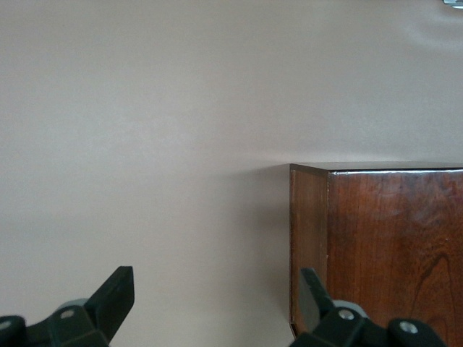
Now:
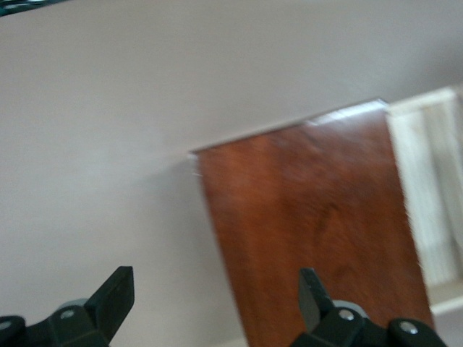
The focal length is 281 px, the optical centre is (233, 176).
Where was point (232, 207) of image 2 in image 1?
[351, 233]
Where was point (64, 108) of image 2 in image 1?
[165, 85]
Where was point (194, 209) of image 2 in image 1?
[265, 217]
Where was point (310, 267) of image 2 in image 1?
[406, 308]
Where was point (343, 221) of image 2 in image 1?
[450, 273]
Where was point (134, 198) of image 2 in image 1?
[208, 192]
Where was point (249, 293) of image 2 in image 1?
hidden
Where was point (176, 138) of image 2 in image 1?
[266, 144]
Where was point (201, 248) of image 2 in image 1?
[260, 257]
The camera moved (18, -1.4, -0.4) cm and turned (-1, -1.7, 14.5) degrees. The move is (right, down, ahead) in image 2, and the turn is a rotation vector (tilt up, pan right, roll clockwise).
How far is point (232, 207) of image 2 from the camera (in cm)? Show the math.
In image 1: (351, 233)
Lens distortion: small
With the camera's turn undone = (351, 233) rotated by (1, 1.7, -14.5) degrees = (371, 196)
Parallax in x = 371 - 232 = 139 px
Pixels from centre = 371 - 233 = 138 px
Depth = (focal length * move right - pixels from centre * move ahead) / parallax = (281 * 18 - 138 * (-0.4)) / 139 = (5058 - (-55.2)) / 139 = 5113.2 / 139 = 36.8 cm
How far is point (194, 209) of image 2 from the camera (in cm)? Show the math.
In image 1: (265, 217)
Lens distortion: small
With the camera's turn undone = (265, 217) rotated by (1, 1.7, -14.5) degrees = (282, 202)
Parallax in x = 282 - 194 = 88 px
Pixels from centre = 282 - 233 = 49 px
Depth = (focal length * move right - pixels from centre * move ahead) / parallax = (281 * 18 - 49 * (-0.4)) / 88 = (5058 - (-19.6)) / 88 = 5077.6 / 88 = 57.7 cm
